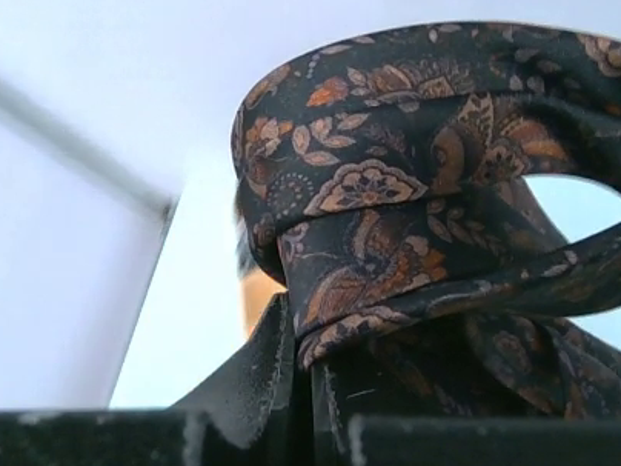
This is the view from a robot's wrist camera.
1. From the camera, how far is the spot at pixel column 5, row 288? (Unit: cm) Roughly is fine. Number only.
88
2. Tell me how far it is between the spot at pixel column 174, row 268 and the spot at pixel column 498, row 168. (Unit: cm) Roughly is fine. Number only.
86
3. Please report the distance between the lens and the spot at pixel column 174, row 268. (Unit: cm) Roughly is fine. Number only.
97
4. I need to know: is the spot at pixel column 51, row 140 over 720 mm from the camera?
Yes.
